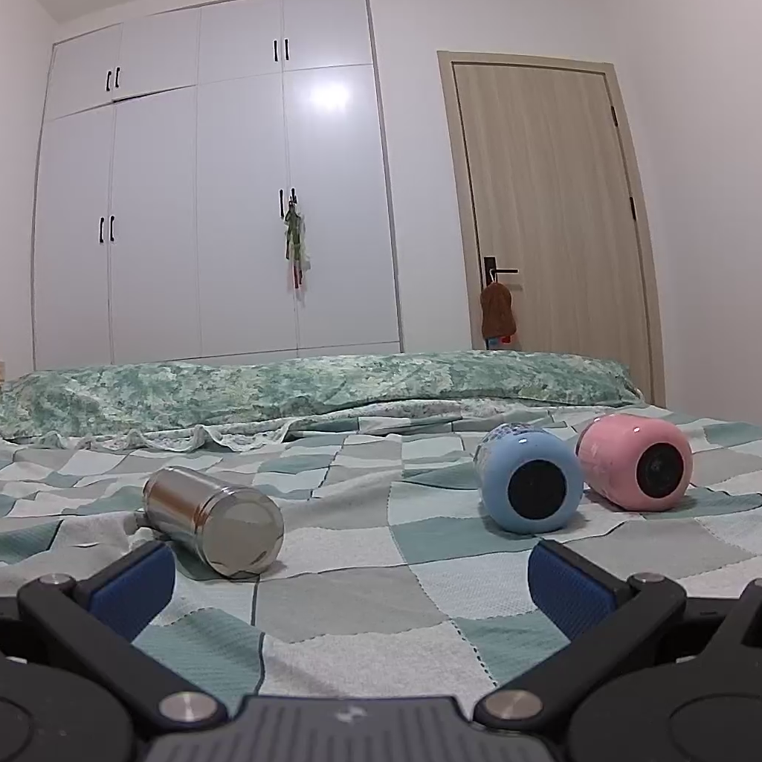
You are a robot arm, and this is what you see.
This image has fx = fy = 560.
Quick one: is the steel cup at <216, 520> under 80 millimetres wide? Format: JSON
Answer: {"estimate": true}
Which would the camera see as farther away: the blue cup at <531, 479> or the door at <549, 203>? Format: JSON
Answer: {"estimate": "door"}
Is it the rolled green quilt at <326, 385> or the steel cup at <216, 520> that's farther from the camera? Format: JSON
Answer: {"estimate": "rolled green quilt"}
